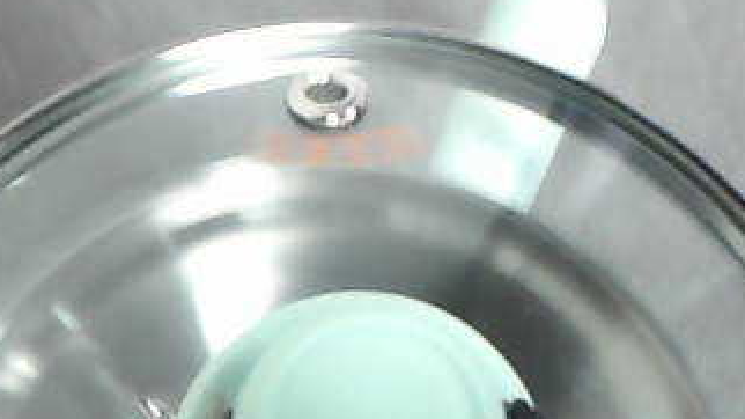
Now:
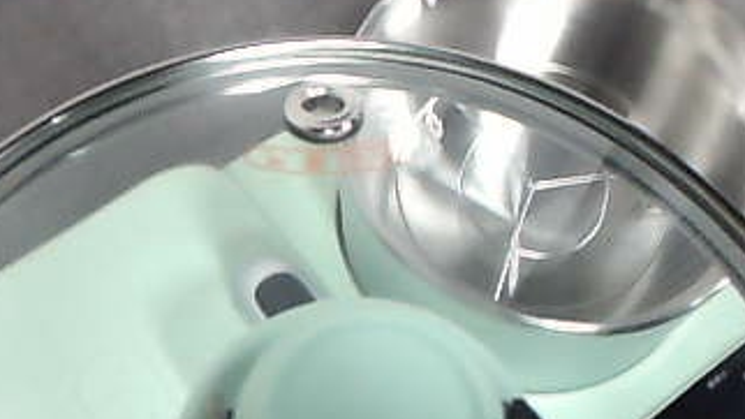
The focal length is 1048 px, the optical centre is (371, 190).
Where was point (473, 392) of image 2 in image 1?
moved
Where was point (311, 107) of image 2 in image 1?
moved
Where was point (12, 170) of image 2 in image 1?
moved
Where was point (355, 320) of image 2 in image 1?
moved
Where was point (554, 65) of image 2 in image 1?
hidden
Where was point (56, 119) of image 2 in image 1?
moved
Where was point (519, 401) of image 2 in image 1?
on the gripper
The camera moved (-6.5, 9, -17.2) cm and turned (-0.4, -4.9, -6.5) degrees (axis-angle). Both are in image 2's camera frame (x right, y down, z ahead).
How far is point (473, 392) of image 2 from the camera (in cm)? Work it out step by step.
In image 1: it moved, so can't triangulate
Depth: about 10.9 cm
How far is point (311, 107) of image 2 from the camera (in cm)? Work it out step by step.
In image 1: it moved, so can't triangulate
Depth: about 18.2 cm
